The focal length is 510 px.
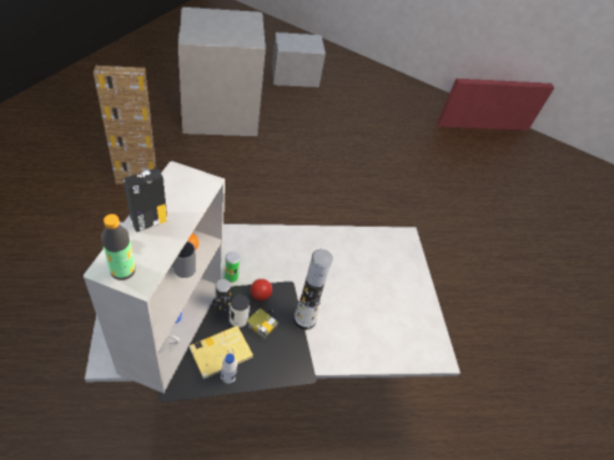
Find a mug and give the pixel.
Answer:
(185,264)

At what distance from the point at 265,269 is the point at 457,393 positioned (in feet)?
4.46

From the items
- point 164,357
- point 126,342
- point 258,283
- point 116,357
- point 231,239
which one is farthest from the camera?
point 231,239

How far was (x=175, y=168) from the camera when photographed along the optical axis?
146.8cm

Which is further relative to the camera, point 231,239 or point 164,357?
point 231,239

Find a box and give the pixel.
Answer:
(146, 200)

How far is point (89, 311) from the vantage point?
264.1 centimetres

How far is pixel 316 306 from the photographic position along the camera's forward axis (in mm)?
1735

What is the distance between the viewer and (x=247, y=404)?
2.46m

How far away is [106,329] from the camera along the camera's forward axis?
1.38m

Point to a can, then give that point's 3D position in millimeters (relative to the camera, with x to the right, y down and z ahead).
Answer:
(238,311), at (-231, 275, 1708)

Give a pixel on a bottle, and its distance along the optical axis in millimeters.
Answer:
(117, 249), 1113 millimeters

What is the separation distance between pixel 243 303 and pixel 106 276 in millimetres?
601

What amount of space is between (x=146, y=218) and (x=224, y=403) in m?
1.45

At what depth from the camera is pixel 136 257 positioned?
125.2 centimetres

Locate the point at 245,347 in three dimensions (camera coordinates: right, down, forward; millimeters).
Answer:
(-213, 405, 1736)

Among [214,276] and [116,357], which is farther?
[214,276]

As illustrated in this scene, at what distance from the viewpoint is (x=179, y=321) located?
1758 mm

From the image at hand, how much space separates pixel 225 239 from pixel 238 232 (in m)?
0.07

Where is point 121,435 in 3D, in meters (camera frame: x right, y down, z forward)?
(-0.852, 0.947, 2.274)

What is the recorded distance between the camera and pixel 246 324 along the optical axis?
5.927 ft
